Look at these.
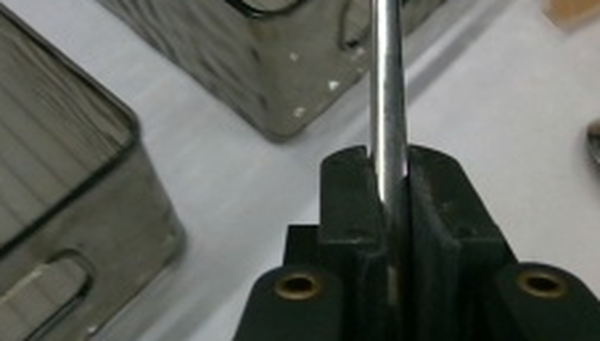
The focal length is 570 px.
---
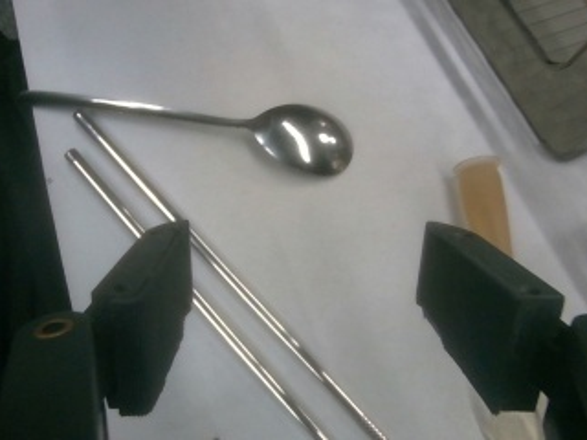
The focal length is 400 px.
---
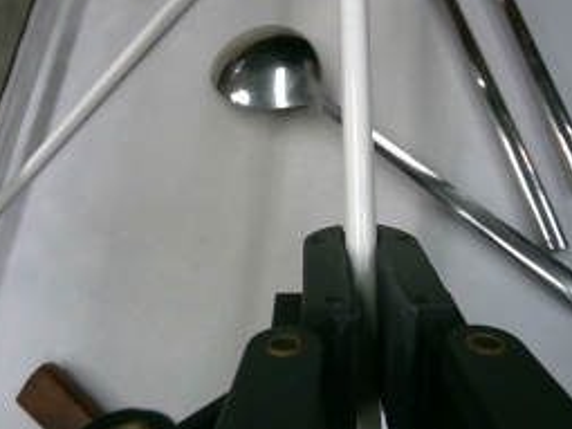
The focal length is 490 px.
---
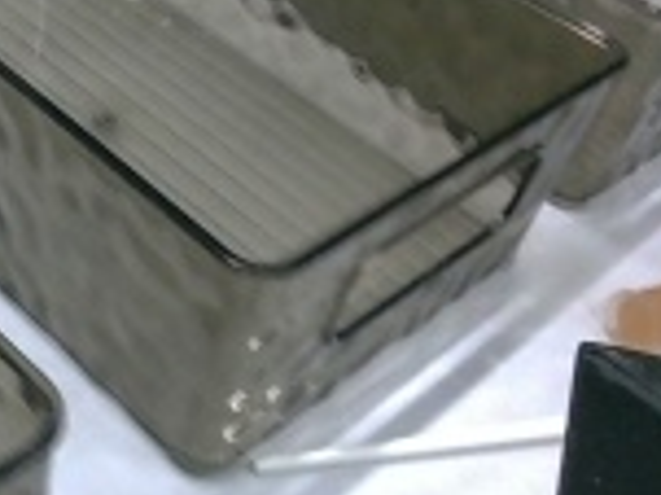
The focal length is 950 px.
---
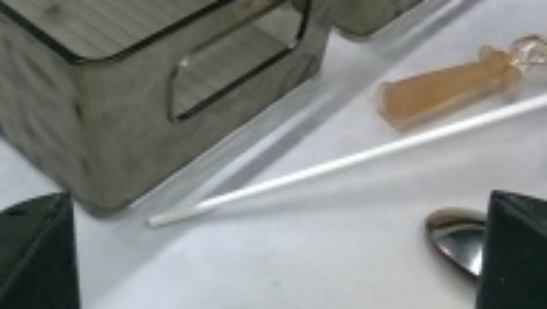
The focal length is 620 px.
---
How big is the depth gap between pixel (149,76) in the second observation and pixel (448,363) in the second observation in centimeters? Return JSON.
{"answer_cm": 3.9}
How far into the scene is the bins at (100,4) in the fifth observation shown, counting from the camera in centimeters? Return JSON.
{"answer_cm": 33.6}
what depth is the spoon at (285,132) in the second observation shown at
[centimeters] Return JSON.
{"answer_cm": 19.7}
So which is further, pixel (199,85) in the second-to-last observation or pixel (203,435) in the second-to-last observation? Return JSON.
{"answer": "pixel (199,85) in the second-to-last observation"}
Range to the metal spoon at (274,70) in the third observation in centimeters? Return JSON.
{"answer_cm": 18.1}
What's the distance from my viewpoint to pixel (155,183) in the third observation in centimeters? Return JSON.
{"answer_cm": 18.7}
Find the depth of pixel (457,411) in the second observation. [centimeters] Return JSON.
{"answer_cm": 17.0}
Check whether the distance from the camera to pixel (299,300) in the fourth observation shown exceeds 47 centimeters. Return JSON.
{"answer": false}
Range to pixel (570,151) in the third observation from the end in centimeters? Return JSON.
{"answer_cm": 15.5}
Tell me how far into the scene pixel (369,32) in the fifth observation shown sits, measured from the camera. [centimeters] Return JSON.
{"answer_cm": 34.7}
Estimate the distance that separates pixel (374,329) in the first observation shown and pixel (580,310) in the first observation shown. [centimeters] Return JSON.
{"answer_cm": 2.6}
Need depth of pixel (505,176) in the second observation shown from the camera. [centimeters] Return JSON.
{"answer_cm": 20.6}
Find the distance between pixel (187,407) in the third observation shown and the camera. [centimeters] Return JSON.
{"answer_cm": 16.0}
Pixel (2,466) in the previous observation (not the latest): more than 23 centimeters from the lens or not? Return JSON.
{"answer": false}
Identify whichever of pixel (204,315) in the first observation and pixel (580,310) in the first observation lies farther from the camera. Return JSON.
{"answer": "pixel (204,315) in the first observation"}
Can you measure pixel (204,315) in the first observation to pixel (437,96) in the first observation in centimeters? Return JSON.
{"answer_cm": 13.2}
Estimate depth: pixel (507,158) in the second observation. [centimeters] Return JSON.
{"answer_cm": 20.9}
